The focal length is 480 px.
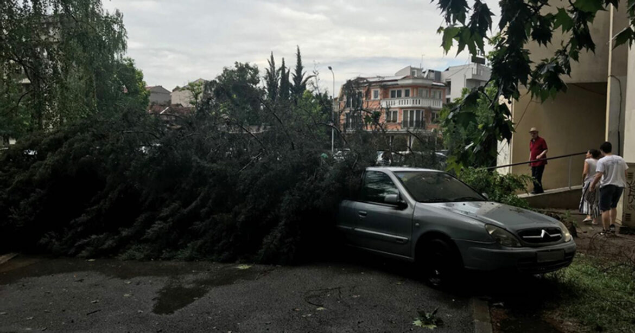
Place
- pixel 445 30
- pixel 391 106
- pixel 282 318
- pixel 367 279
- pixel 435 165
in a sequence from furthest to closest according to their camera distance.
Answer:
1. pixel 391 106
2. pixel 435 165
3. pixel 367 279
4. pixel 282 318
5. pixel 445 30

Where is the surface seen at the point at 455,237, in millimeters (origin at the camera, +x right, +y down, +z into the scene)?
(1653, 848, 5766)

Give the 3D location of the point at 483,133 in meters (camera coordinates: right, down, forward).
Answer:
(1.56, -0.31, 4.54)

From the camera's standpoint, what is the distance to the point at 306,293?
6023 millimetres

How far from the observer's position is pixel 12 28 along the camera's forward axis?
347 inches

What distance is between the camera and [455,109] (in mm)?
4281

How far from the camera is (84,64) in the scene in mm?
11281

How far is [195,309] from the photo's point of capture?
17.9ft

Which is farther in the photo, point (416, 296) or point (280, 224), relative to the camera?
point (280, 224)

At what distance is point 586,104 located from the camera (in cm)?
1477

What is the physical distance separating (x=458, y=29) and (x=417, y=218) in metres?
2.95

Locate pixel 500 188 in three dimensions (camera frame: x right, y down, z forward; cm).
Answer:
(431, 52, 1133)

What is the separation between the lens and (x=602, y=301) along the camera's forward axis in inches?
208

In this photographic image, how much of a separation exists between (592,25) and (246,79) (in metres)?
9.31

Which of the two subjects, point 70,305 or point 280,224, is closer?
point 70,305

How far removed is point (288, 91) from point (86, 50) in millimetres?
5040

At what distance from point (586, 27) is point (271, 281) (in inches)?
186

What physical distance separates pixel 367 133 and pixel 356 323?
5389 millimetres

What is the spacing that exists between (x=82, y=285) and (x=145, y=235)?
5.97 ft

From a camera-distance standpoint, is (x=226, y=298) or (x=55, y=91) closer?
(x=226, y=298)

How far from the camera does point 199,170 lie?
8.41 meters

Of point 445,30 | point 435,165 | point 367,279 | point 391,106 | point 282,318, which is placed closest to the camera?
point 445,30

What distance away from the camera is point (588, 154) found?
1034 centimetres
